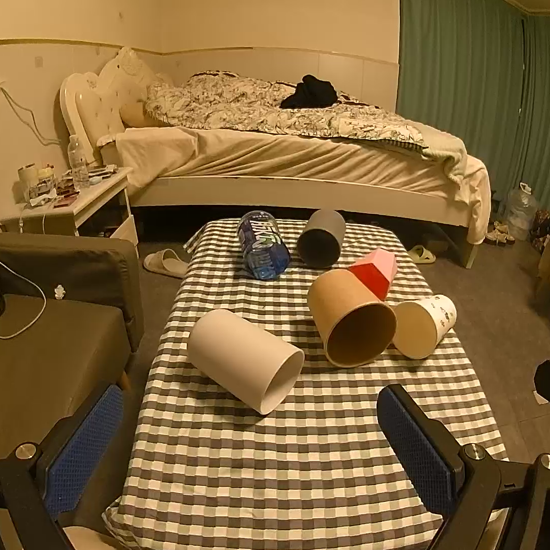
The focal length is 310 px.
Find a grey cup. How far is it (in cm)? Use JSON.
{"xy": [320, 239], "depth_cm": 46.7}
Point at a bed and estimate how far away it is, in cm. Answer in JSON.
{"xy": [286, 154], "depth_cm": 121.4}
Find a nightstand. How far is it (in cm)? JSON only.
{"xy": [79, 204], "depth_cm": 86.4}
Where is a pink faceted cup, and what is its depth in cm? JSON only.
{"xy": [375, 267], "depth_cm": 37.7}
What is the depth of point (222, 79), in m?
1.64
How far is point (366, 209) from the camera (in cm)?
130.9
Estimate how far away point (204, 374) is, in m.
0.32
